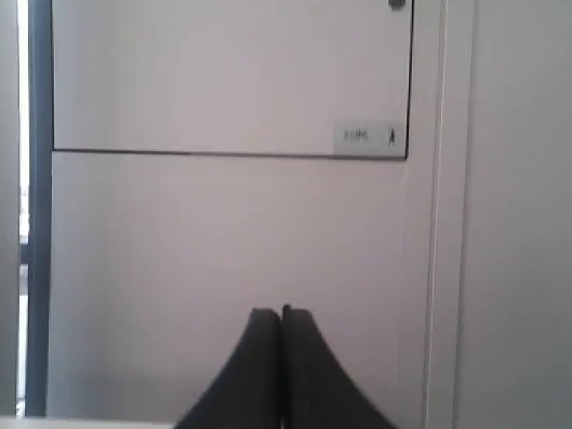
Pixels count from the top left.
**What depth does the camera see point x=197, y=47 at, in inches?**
Close to 44.6 inches.

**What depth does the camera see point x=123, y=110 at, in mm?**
1137 millimetres or so.

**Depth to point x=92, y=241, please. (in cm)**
About 115.0 centimetres from the camera.

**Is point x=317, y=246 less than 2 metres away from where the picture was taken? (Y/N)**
Y.

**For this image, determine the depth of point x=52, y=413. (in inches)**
About 45.9 inches.

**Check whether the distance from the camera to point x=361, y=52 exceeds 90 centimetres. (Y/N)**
Y.

